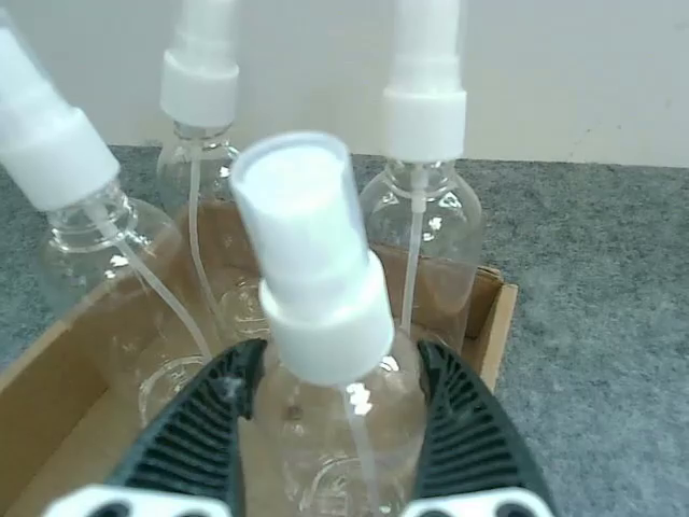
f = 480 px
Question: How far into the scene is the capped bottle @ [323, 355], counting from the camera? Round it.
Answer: 8 cm

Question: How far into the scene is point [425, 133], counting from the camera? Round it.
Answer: 12 cm

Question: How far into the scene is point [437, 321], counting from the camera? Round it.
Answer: 17 cm

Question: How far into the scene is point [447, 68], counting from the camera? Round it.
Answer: 12 cm

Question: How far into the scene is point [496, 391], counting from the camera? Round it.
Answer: 20 cm

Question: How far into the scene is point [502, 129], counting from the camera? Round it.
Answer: 30 cm

